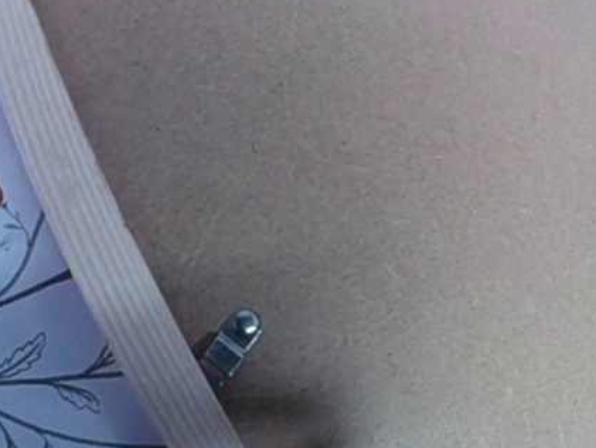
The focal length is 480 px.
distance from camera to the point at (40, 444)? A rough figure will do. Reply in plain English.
I'd say 4 inches.
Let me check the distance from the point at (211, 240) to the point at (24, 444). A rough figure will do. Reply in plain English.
The distance is about 3 inches.
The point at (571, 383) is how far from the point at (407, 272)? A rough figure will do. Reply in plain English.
Straight line: 3 inches.
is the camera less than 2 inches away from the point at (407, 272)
No.
